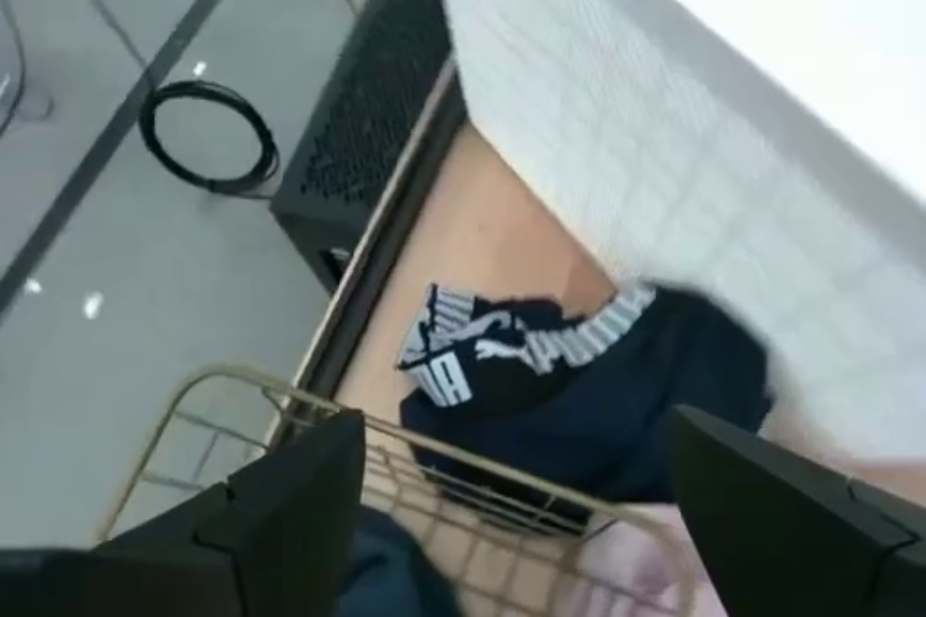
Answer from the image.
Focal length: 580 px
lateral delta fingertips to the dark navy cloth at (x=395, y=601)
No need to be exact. 4 cm to the left to line up with the dark navy cloth at (x=395, y=601).
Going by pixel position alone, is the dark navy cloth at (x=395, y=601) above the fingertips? No.
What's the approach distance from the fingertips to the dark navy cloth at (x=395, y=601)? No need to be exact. The dark navy cloth at (x=395, y=601): 12 cm.
